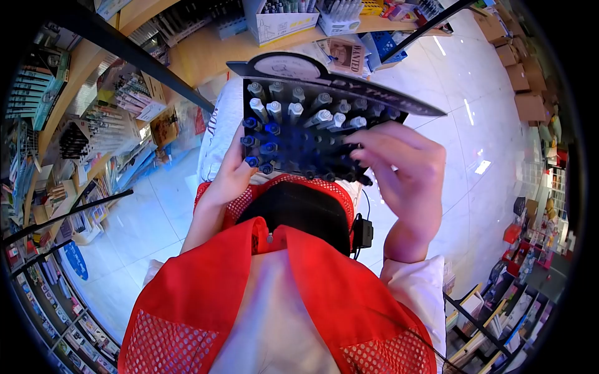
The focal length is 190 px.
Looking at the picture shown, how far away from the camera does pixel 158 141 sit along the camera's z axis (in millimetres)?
815

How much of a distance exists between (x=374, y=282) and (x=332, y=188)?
0.242 m

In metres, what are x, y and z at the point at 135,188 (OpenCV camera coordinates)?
(-0.948, 0.010, 0.918)

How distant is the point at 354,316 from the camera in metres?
0.158

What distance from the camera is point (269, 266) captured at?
0.225 metres

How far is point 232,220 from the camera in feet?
1.192

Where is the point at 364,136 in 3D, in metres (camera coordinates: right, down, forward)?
(0.061, -0.040, 0.142)

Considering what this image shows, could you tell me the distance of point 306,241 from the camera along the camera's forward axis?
0.816 feet

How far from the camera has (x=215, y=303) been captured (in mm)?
155

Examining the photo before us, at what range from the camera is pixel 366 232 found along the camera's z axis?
469 mm

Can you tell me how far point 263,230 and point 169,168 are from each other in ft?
2.936

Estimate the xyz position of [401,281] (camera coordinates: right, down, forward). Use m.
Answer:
(0.163, 0.137, 0.216)

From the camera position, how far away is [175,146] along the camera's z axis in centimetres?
84.3

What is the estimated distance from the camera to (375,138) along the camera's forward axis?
13.5 centimetres
